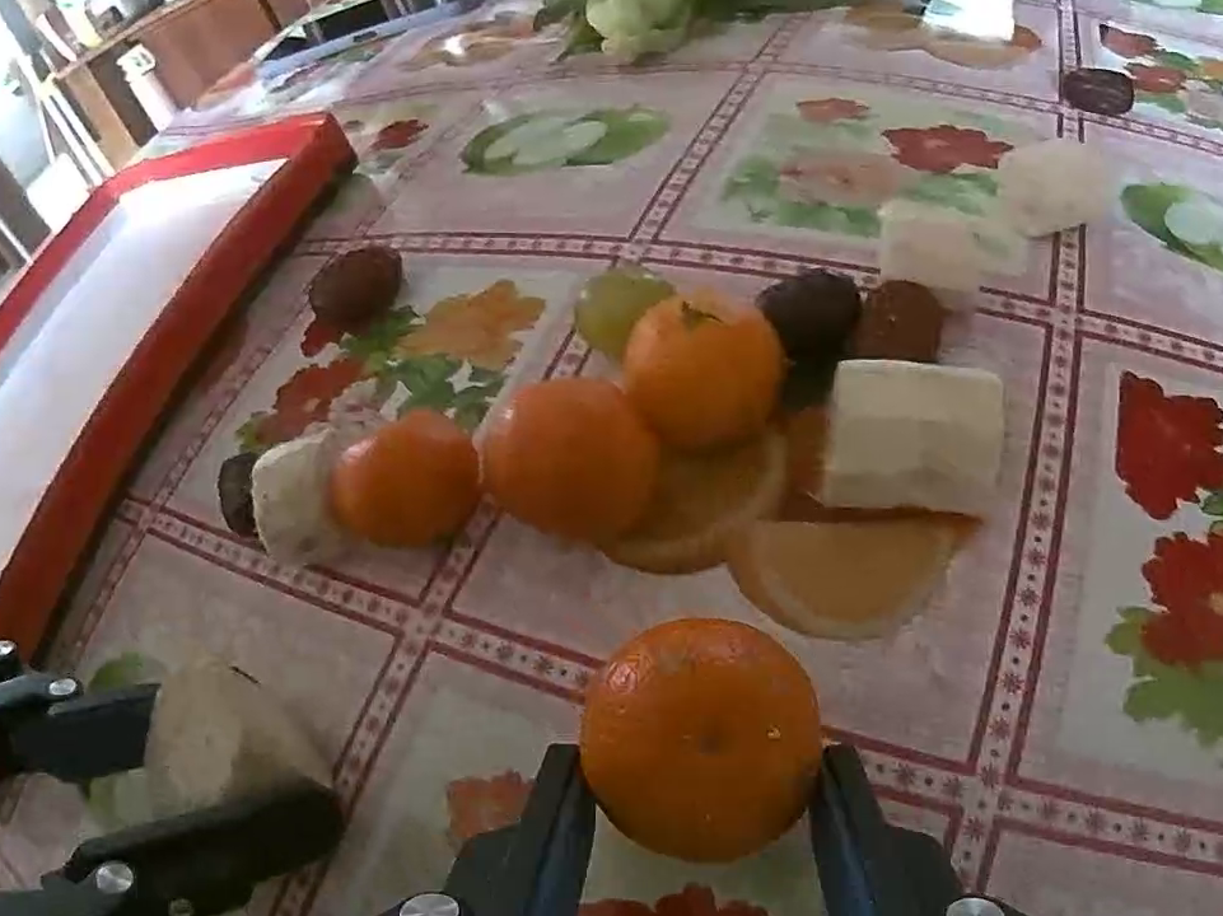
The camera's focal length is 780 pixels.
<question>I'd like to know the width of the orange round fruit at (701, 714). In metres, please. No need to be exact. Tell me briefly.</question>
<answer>Side to side, the width of the orange round fruit at (701, 714) is about 0.03 metres.</answer>
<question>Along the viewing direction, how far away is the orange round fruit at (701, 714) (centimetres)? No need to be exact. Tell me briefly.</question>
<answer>The depth of the orange round fruit at (701, 714) is 10 centimetres.</answer>
